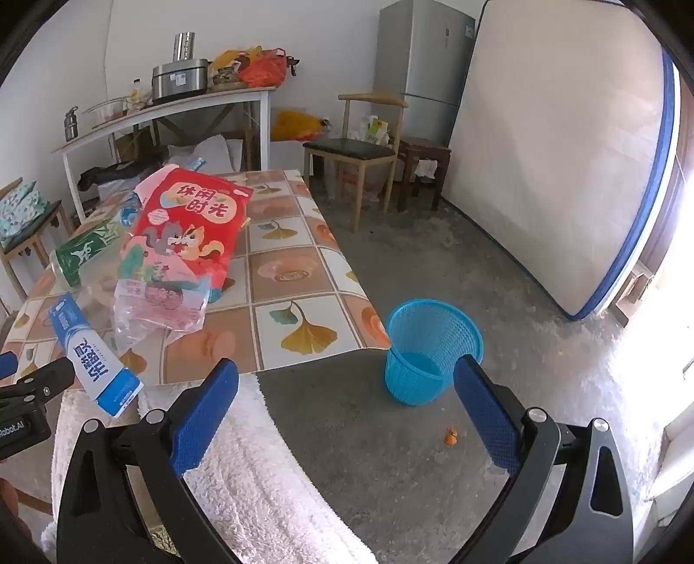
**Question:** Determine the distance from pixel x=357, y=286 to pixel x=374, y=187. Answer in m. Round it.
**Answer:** They're about 1.47 meters apart.

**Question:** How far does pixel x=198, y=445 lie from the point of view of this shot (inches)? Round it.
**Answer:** Approximately 3 inches.

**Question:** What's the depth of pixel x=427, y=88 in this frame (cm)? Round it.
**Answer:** It's 147 centimeters away.

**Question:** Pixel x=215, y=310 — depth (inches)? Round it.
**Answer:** I'd say 10 inches.

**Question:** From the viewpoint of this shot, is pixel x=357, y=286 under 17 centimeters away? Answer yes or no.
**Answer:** no

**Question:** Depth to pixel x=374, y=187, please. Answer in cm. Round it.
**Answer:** I'd estimate 164 centimeters.

